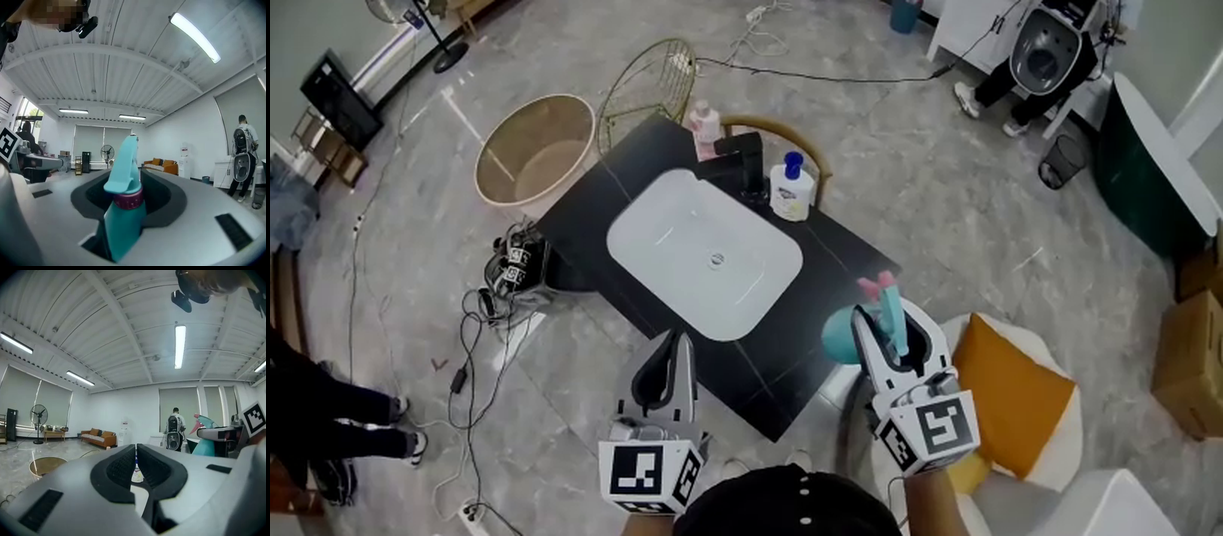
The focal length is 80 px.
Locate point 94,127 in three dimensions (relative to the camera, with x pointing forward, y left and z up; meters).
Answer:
(4.291, 2.233, 0.315)

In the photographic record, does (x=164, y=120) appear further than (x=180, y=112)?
Yes

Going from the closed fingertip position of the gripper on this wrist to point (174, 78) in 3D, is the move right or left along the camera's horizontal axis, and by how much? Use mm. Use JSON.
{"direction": "right", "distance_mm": 1093}

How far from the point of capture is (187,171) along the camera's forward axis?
2176 millimetres

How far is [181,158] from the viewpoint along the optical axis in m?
2.36

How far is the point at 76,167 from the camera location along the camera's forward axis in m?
2.94

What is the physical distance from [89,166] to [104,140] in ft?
5.32

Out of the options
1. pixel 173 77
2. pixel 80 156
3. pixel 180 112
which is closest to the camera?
pixel 173 77

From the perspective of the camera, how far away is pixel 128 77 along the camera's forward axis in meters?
1.70

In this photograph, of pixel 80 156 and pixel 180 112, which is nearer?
pixel 180 112

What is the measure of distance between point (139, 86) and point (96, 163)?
410.3cm

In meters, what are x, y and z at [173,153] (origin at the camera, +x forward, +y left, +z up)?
(3.074, -1.728, -0.850)

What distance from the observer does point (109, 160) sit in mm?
4139

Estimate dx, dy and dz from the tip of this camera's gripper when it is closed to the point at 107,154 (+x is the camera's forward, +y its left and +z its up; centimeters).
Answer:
(360.0, 126.3, -105.2)

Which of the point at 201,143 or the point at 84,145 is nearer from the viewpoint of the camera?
the point at 201,143

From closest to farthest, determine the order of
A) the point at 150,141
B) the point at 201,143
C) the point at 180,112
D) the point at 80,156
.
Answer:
the point at 201,143 → the point at 180,112 → the point at 80,156 → the point at 150,141

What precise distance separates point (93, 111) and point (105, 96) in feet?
4.76

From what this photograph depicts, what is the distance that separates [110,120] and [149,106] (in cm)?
258.3

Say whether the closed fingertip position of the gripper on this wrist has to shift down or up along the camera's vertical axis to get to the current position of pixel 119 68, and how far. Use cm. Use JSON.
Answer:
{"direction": "up", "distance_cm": 148.0}

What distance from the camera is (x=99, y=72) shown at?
1466 mm

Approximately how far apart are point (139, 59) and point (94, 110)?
2.91m

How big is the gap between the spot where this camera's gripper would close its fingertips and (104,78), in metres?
2.20

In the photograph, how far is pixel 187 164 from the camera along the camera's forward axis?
2.23 metres

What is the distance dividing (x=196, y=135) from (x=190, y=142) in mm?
328

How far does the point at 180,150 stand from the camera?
2.46 metres

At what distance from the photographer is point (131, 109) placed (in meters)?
2.96

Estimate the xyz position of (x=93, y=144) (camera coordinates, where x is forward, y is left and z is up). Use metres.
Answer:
(4.072, 2.220, -0.634)
